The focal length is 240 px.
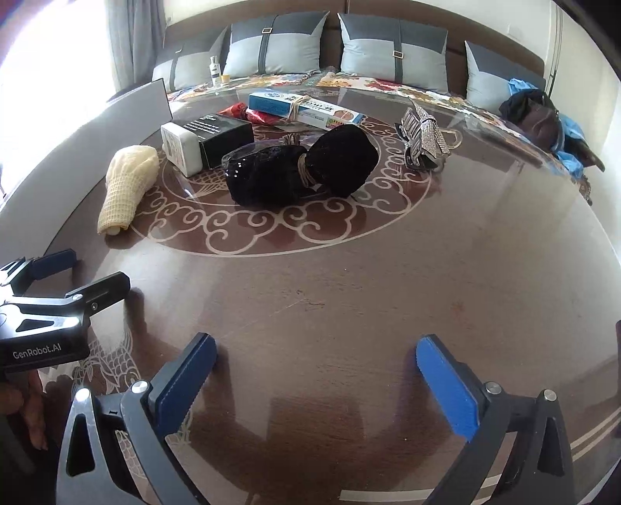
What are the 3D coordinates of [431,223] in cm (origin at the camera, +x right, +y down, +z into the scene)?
(9.1, -3.3, 16.7)

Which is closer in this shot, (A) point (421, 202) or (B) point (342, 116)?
(A) point (421, 202)

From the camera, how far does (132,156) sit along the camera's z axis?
0.552 feet

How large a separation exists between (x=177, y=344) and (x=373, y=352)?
10.7cm

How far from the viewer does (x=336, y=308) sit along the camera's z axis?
0.420ft

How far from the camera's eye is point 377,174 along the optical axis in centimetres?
20.5

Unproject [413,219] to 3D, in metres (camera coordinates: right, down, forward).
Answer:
(0.076, -0.036, 0.170)

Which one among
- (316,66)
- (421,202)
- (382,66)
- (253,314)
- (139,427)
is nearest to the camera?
(139,427)

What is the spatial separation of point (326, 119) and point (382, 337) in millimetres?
242

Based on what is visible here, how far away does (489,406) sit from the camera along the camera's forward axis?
0.167ft

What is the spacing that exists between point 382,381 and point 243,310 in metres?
0.083

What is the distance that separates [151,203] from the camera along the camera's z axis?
0.188 metres

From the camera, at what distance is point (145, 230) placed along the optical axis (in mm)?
167

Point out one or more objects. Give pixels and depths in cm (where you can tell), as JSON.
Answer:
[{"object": "cream knitted mitt", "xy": [124, 187], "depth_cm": 15.8}, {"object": "grey panel", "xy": [143, 101], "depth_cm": 26.4}, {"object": "rhinestone hair clip", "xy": [423, 136], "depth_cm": 17.9}, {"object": "red packet", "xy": [248, 113], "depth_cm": 27.0}, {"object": "white sunscreen bottle", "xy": [180, 148], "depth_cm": 17.9}, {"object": "rubber band", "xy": [295, 108]}]

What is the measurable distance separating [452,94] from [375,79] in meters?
0.442

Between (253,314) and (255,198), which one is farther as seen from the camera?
(255,198)

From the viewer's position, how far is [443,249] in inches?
6.00

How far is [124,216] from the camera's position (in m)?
0.158
